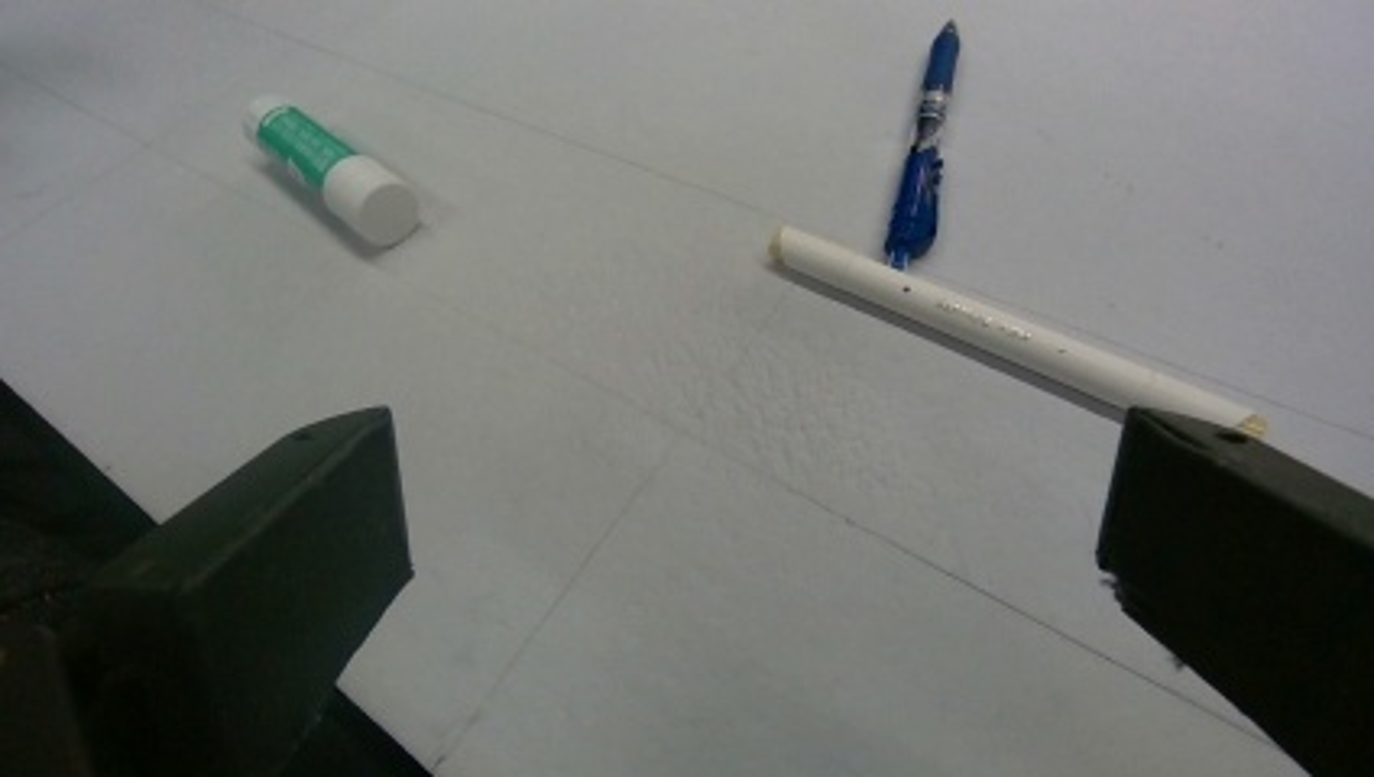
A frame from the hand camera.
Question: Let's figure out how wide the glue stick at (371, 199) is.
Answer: It's about 2.1 cm across.

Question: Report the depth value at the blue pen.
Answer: Estimated at 24.0 cm.

